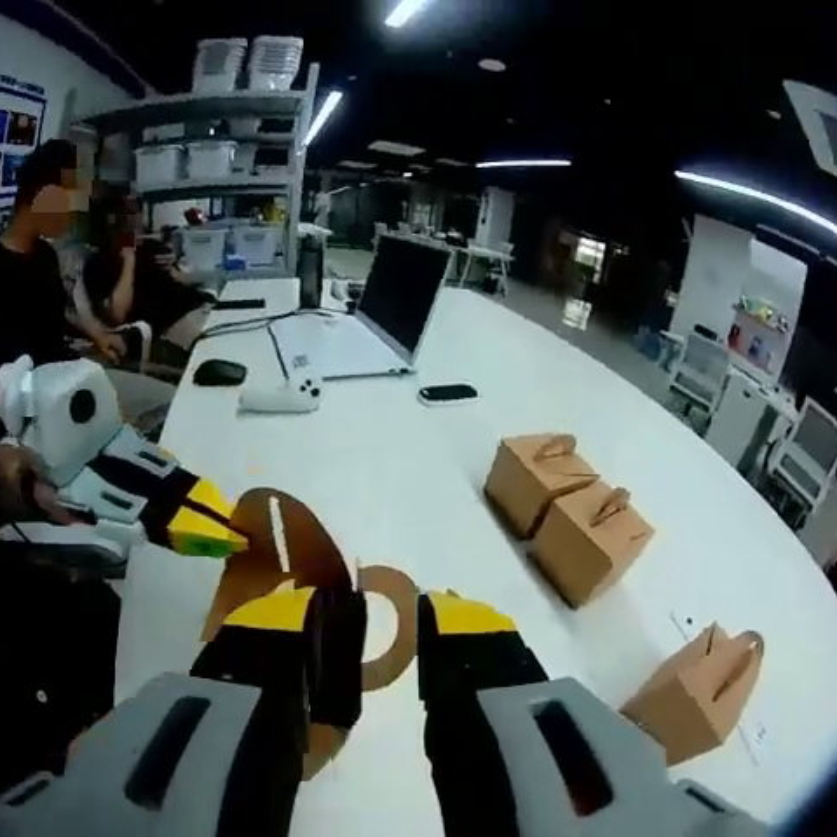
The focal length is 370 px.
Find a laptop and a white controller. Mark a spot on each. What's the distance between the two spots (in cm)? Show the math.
Laptop: at (377, 340), depth ≈ 85.1 cm
White controller: at (299, 396), depth ≈ 56.1 cm
Offset across the image ≈ 19.8 cm
Depth offset = 85.1 - 56.1 = 29.0 cm
Total distance = √(offset across the image² + depth offset²) = √(19.8² + 29.0²) = 35.1 cm
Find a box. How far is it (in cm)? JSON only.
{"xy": [590, 536], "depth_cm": 29.1}
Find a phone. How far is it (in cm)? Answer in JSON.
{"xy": [447, 393], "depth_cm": 66.7}
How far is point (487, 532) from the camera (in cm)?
40.0
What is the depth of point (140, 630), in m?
0.24
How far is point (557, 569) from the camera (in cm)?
33.0
